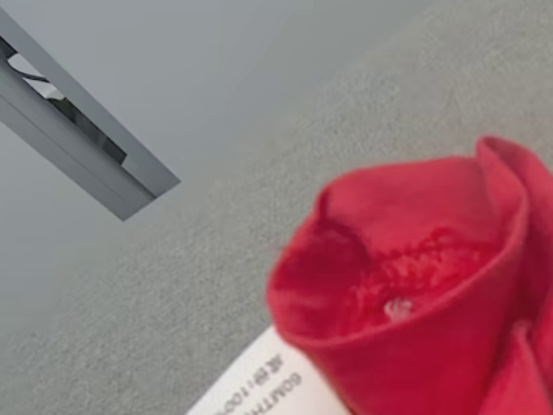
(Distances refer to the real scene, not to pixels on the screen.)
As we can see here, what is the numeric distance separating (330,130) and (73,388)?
13.2 cm

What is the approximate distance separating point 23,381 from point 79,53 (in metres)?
0.42

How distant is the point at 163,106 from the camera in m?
0.68

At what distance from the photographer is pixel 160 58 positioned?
653 millimetres

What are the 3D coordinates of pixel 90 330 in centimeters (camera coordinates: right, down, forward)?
(-6.9, 4.8, 28.0)

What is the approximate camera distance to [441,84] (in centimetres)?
24.4

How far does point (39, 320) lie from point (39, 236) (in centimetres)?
41.6

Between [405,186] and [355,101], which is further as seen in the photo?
[355,101]

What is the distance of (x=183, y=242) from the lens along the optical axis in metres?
0.29

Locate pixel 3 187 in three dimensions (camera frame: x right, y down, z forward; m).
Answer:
(-0.234, -0.011, 0.707)

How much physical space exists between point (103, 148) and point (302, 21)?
0.715ft

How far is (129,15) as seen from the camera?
636 mm

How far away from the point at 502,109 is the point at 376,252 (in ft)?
0.38

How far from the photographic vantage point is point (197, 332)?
0.720 feet

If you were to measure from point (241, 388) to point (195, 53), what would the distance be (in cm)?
56.1

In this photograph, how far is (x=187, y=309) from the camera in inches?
9.27

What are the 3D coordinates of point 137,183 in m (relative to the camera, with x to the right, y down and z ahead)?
(-0.125, -0.018, 0.716)

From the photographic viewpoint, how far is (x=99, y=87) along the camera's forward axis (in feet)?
2.20

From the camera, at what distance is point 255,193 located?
0.28 m
